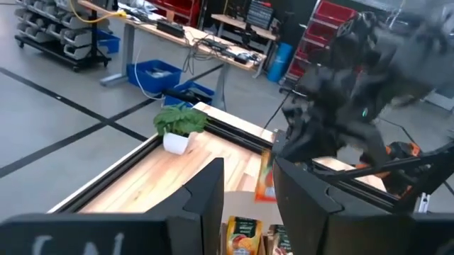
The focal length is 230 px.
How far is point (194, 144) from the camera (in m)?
0.699
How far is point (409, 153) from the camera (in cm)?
185.2
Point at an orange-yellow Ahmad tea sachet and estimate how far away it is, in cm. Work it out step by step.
Location: (243, 227)
Endpoints: (226, 234), (260, 239)
Size in pixels = sqrt((260 - 226)^2 + (239 - 234)^2) = 34 px
Physical size ≈ 6.5 cm
Depth = focal length * physical size / size in pixels = 230 * 6.5 / 34 = 44.0 cm
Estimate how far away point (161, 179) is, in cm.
54.9
